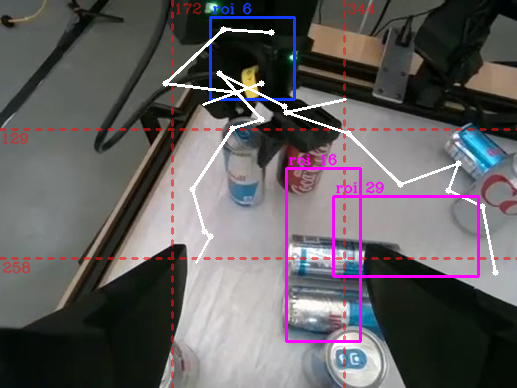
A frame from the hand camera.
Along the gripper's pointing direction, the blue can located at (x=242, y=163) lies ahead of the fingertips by 30.1cm.
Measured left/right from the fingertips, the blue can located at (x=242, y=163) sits 0.9cm to the left.
